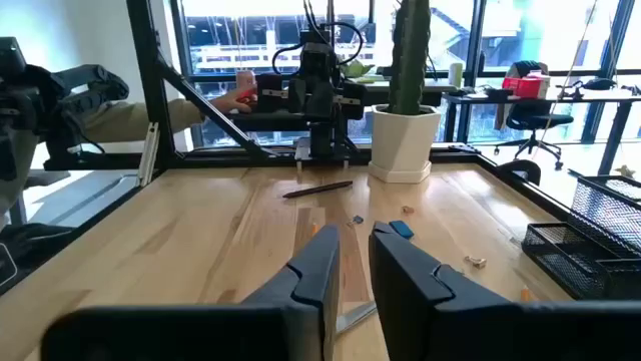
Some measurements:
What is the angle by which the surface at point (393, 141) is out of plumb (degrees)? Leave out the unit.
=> 4
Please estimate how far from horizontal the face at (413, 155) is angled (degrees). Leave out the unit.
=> 82
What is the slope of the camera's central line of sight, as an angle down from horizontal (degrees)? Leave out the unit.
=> 21
